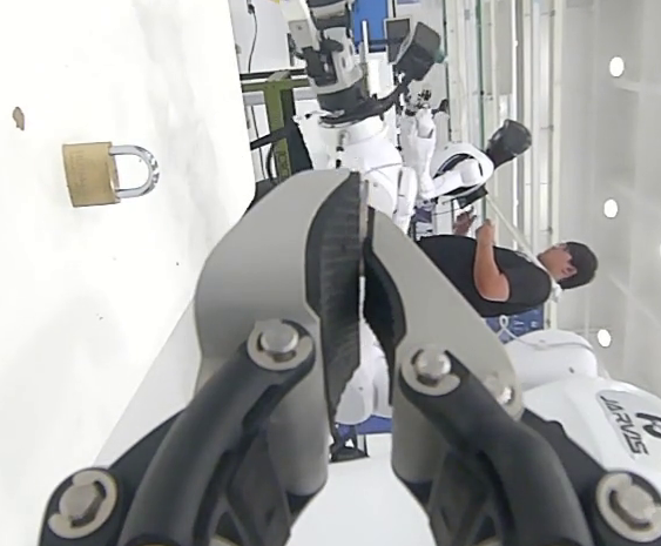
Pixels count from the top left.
Could you estimate how far the surface at [587, 173] is from the camera in cm? No need to be exact. Answer: 563
The surface at [206, 479] — depth in cm? No need to be exact. Answer: 8
Give the depth of the surface at [353, 245] relative to the camera. [cm] No need to be exact. Answer: 12
Depth check: which is nearer the camera, the surface at [638, 251] or the surface at [384, 507]? Answer: surface at [384, 507]
what depth is the surface at [607, 0] at
[cm] No need to be exact. Answer: 496
What's the depth of the surface at [523, 514] in this frame in cm? No need to be exact. Answer: 7
